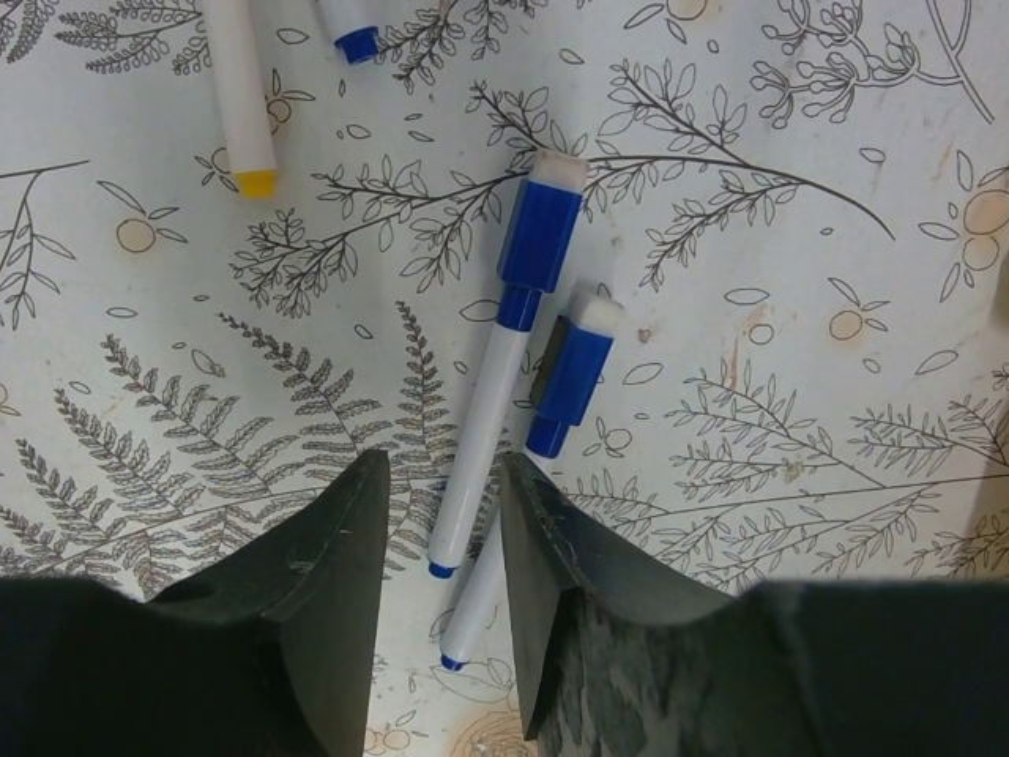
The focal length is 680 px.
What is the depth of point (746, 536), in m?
0.194
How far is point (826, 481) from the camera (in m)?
0.190
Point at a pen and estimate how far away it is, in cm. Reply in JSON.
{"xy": [546, 213], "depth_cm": 15.0}
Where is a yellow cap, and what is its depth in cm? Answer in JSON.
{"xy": [257, 182], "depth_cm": 15.0}
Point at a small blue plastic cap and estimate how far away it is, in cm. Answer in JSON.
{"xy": [355, 43], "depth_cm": 14.2}
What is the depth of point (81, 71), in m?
0.146
